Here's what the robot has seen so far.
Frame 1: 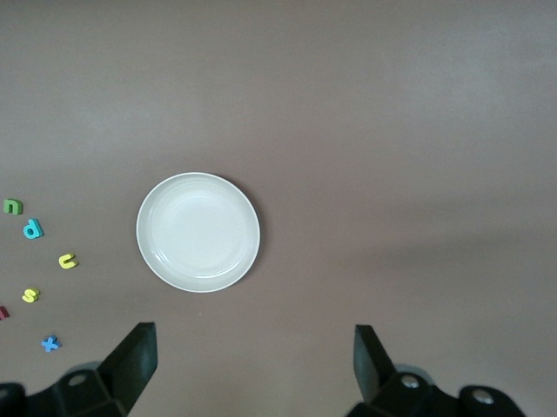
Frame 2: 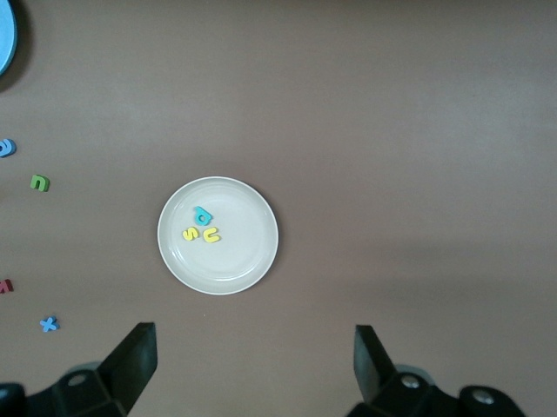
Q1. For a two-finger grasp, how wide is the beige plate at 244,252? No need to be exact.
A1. Edge to edge, the beige plate at 244,252 spans 20 centimeters.

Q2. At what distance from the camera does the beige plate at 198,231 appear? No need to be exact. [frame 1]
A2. From where the picture was taken, the beige plate at 198,231 is about 55 centimeters away.

